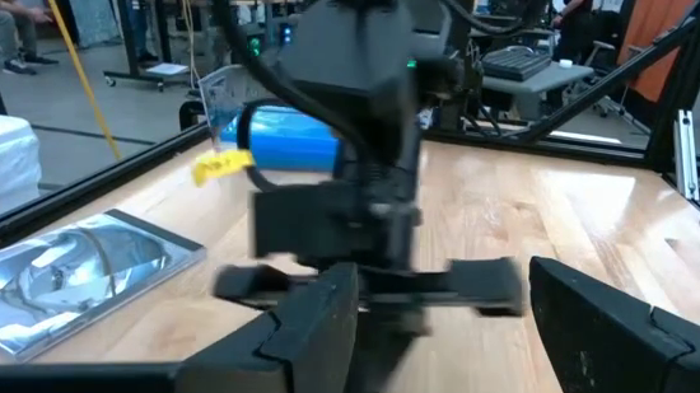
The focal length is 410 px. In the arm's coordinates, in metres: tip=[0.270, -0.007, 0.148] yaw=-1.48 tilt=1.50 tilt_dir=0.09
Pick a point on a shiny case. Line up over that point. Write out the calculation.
Shiny case: at (69, 270)
Going straight down, the gripper lands: below the image
Offset right in the image ≈ -0.256 m
Offset up in the image ≈ 0.173 m
Image right, in the arm's axes = (cos(yaw), sin(yaw)) = (cos(-1.48), sin(-1.48)) = (0.091, -0.996)
Image up, in the arm's axes = (-sin(yaw), cos(yaw)) = (0.996, 0.091)
Move = offset right × image right + offset up × image up = -0.256 × (0.091, -0.996) + 0.173 × (0.996, 0.091) = (0.149, 0.271) m
New position = tip + move = (0.270, -0.007) + (0.149, 0.271) = (0.419, 0.264) m
Length of the move = √(0.149² + 0.271²) = 0.309 m
Already lined up (within 0.02 m)? 0.309 ≥ 0.02, so no
